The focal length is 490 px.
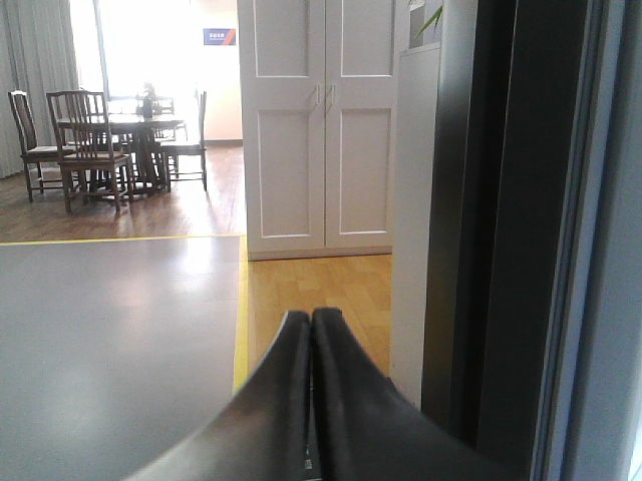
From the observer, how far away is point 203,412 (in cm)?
154.0

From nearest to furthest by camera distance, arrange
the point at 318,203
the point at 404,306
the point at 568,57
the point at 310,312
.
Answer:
the point at 568,57 < the point at 404,306 < the point at 310,312 < the point at 318,203

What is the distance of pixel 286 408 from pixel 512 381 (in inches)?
10.28

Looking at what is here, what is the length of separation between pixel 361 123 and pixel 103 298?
1.468 metres

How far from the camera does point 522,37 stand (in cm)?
25.8

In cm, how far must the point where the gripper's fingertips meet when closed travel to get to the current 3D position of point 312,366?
2.8

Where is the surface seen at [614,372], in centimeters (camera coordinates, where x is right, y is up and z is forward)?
(16.1, -7.8, 25.9)

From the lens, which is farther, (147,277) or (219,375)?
(147,277)

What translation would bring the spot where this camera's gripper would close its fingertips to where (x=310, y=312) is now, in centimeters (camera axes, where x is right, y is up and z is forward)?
(1.0, -33.7, 191.2)

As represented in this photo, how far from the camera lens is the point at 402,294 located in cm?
144.3

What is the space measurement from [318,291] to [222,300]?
1.420ft

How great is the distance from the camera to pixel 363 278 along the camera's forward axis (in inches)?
90.84

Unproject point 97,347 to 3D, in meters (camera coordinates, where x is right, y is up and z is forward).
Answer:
(-0.806, -0.472, 1.894)

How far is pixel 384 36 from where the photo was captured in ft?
7.566

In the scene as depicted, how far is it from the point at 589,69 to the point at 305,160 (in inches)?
86.98

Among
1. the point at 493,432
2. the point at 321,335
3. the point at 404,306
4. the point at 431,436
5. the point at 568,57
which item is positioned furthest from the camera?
the point at 404,306

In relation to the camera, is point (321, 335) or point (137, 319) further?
point (137, 319)

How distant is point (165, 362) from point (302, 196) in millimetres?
1064

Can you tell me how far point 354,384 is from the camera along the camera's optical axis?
0.264ft

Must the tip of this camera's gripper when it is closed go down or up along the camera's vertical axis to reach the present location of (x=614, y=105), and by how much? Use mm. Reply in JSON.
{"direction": "up", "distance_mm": 87}

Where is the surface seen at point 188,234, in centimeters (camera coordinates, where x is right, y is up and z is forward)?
(-75.0, -6.9, 306.5)

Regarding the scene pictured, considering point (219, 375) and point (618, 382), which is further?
point (219, 375)

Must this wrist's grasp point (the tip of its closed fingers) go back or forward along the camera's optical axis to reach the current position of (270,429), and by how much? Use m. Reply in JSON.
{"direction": "back", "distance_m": 0.053}

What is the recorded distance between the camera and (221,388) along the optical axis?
1.642 m

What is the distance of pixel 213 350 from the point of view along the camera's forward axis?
5.997 ft

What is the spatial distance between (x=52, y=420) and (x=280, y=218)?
1329mm

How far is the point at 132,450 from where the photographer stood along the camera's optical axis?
1.424 meters
